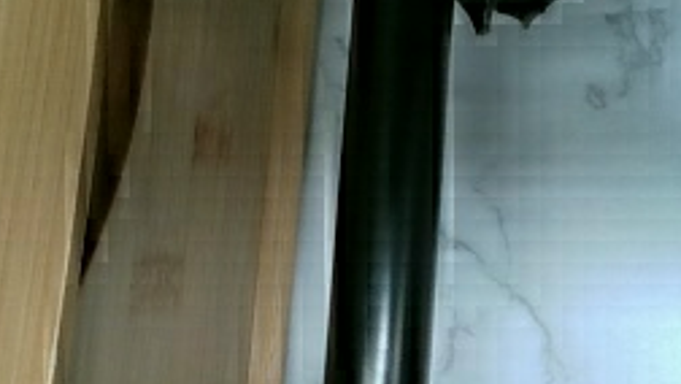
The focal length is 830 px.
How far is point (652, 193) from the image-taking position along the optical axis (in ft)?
0.707

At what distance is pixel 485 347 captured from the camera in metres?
0.224

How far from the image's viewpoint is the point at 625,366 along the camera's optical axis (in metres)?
0.214

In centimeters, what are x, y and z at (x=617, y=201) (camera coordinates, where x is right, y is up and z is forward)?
(7.2, -0.2, 21.7)

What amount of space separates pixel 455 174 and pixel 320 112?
0.044m

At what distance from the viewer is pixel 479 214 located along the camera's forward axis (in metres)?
0.227

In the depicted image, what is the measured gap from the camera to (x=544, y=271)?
221mm

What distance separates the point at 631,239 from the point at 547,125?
36 millimetres

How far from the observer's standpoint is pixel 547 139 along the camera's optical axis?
8.81 inches

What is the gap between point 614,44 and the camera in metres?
0.221

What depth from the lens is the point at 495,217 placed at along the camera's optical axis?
226 mm

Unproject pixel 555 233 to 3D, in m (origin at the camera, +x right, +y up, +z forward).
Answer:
(0.056, -0.011, 0.221)

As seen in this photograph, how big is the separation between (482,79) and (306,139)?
0.052 meters

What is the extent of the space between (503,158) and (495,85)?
0.021 metres

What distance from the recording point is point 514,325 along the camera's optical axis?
8.73 inches

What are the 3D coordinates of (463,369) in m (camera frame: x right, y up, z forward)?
(0.033, -0.047, 0.226)
